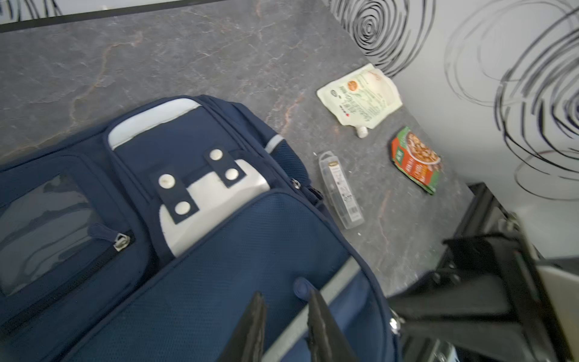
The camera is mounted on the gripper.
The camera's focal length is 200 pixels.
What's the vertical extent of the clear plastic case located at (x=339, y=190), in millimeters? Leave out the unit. 20
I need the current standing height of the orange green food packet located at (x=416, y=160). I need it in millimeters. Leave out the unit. 15
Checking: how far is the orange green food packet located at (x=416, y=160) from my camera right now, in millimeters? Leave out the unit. 485
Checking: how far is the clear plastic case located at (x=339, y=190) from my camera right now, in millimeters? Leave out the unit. 368
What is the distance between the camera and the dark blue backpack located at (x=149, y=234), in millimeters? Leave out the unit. 198
